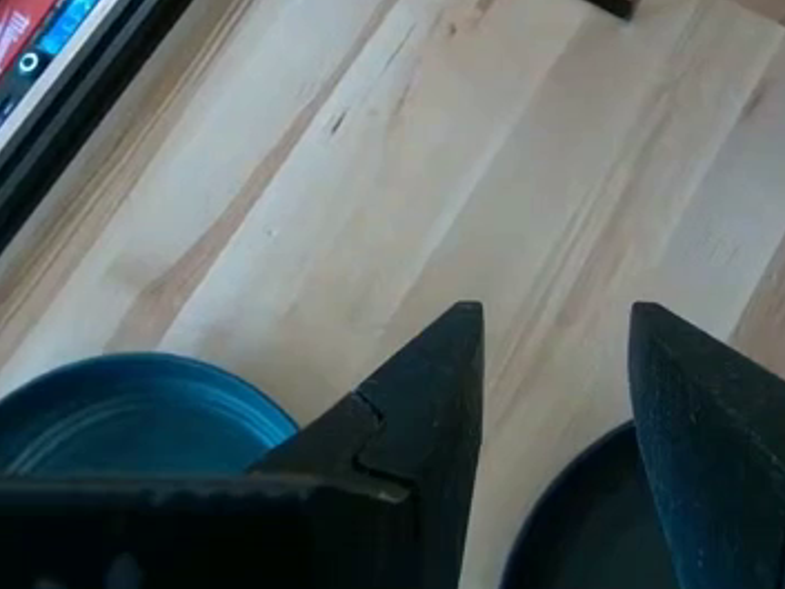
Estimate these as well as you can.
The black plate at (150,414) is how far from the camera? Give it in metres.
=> Approximately 0.316 m.
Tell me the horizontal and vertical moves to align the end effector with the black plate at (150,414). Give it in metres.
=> Roughly 0.165 m to the left and 0.137 m down.
